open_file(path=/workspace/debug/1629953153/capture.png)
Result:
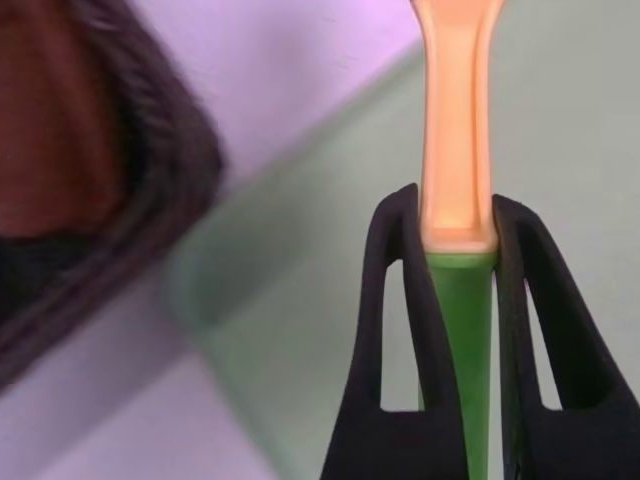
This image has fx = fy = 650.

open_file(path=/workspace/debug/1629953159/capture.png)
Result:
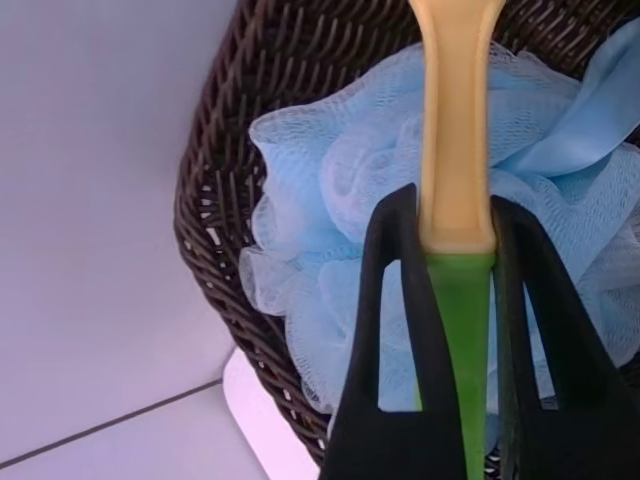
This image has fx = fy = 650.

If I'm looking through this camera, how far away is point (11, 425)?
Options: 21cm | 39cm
39cm
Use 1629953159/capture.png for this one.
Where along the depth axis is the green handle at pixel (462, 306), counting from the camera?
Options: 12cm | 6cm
12cm
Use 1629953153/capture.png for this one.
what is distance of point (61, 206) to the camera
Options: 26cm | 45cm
26cm
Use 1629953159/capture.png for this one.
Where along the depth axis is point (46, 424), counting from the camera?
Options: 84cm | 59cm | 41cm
41cm
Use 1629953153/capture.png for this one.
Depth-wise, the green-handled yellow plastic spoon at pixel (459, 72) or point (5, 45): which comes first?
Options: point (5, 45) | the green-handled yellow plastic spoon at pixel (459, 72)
the green-handled yellow plastic spoon at pixel (459, 72)
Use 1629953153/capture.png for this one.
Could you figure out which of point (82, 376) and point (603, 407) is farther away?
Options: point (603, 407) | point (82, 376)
point (82, 376)
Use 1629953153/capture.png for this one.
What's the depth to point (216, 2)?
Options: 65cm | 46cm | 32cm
32cm
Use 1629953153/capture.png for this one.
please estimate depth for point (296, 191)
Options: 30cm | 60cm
30cm
